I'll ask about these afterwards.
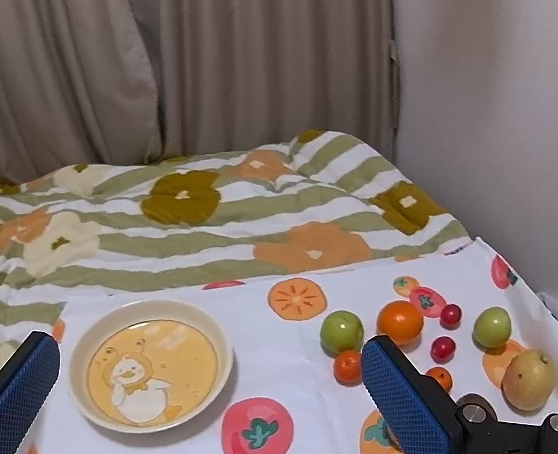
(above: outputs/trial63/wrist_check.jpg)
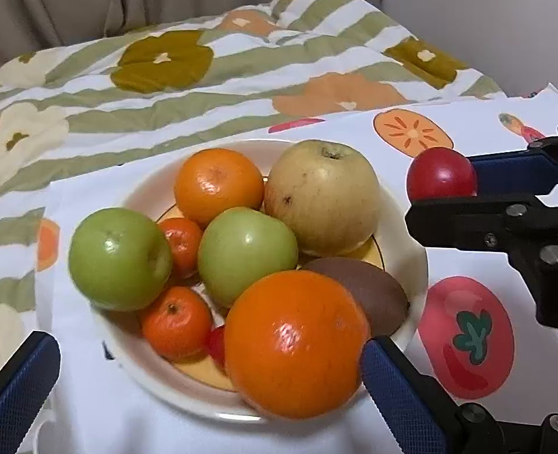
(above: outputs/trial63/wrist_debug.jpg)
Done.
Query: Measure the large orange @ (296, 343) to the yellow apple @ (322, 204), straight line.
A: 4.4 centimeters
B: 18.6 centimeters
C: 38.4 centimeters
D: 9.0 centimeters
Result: D
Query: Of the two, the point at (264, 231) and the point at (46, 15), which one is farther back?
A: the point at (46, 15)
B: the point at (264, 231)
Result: A
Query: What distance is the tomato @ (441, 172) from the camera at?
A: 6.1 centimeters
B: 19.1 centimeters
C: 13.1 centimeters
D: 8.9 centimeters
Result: C
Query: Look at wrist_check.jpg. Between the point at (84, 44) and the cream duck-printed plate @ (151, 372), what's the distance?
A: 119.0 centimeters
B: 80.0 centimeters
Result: A
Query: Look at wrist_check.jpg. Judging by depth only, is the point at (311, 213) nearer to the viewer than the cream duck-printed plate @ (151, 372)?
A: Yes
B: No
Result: B
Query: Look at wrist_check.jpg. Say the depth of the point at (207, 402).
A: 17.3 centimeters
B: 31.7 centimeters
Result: B
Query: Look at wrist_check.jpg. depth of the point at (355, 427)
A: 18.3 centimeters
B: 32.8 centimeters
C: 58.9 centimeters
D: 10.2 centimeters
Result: B
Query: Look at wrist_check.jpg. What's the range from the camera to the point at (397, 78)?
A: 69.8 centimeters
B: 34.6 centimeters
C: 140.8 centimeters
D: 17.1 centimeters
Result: C
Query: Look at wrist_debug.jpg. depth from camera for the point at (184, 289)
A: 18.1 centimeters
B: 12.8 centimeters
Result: A
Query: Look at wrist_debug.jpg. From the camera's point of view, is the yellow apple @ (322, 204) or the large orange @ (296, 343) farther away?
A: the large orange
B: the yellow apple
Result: B
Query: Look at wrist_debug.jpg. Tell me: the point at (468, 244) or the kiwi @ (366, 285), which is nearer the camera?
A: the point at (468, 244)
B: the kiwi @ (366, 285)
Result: A
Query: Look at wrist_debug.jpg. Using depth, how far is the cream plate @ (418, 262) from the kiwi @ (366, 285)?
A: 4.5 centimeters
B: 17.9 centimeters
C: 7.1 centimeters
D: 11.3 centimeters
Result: A
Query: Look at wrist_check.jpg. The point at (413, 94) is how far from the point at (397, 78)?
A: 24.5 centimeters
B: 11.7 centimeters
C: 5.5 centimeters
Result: B
